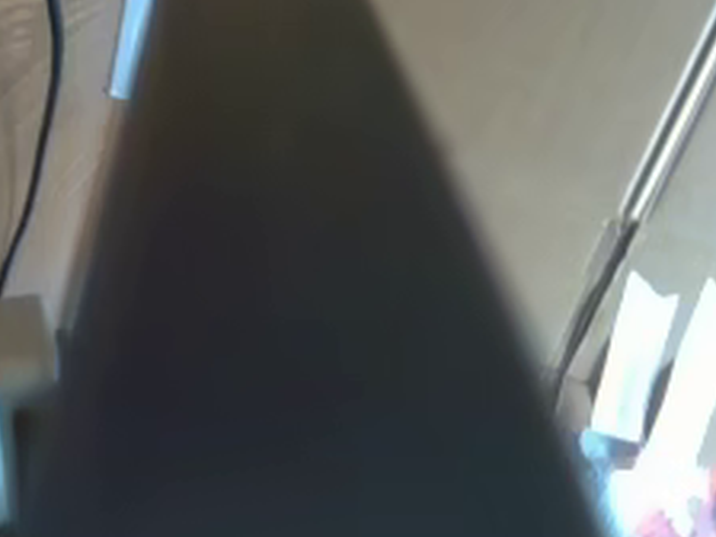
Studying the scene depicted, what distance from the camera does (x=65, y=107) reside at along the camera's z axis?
529 millimetres

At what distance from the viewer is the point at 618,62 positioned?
3.219ft

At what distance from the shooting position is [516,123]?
39.57 inches

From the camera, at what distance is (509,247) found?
3.459 ft

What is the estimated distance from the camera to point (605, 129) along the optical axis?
100.5 centimetres

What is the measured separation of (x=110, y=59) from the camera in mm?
604

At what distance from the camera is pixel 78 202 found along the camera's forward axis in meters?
0.639

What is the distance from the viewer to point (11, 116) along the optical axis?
0.438 meters
